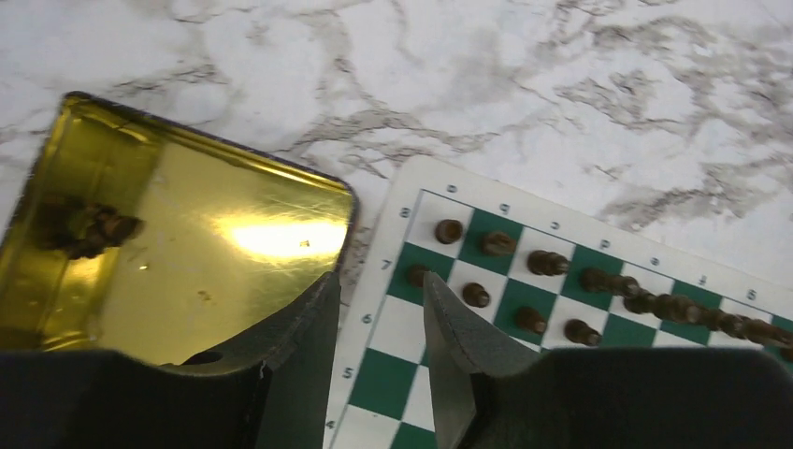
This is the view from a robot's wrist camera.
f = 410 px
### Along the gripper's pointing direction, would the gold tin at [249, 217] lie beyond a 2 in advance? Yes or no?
yes

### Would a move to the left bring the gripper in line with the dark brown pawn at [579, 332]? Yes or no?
no

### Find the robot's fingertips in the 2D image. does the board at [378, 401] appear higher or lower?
lower

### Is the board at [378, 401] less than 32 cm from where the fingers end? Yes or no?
yes

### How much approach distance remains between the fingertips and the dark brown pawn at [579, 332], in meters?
0.04 m

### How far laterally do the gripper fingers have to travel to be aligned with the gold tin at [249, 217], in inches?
4 in to the left

